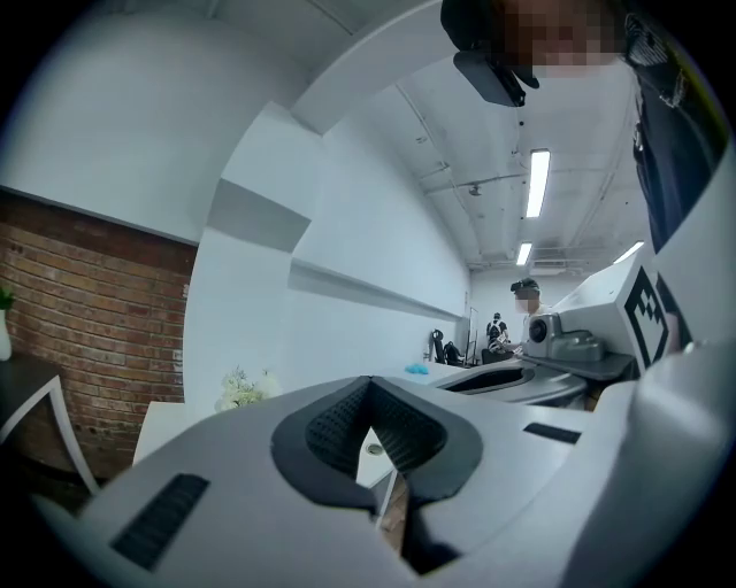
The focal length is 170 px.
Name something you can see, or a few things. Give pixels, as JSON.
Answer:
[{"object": "brick wall", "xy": [91, 323]}]

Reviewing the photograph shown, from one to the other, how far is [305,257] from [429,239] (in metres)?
1.884

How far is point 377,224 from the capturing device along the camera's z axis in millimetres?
1361

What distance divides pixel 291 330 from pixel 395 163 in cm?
192.0

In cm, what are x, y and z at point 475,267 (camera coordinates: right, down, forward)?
(298.8, -80.3, 439.7)

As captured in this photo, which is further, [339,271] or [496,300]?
[496,300]

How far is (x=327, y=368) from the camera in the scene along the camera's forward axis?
1173 millimetres

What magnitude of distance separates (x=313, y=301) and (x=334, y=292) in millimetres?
180

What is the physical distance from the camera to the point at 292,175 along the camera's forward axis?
0.622m

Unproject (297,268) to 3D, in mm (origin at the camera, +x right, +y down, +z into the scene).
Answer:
(-434, -167, 1004)

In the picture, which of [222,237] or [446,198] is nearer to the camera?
[222,237]

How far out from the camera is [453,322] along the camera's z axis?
3.772 m

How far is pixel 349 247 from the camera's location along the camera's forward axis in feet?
3.666

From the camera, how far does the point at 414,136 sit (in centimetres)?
141.4

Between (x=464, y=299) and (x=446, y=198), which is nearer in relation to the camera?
(x=446, y=198)

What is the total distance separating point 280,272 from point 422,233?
183.3 centimetres

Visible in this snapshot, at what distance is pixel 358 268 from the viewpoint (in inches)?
46.64

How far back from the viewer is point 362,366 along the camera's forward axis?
1457mm
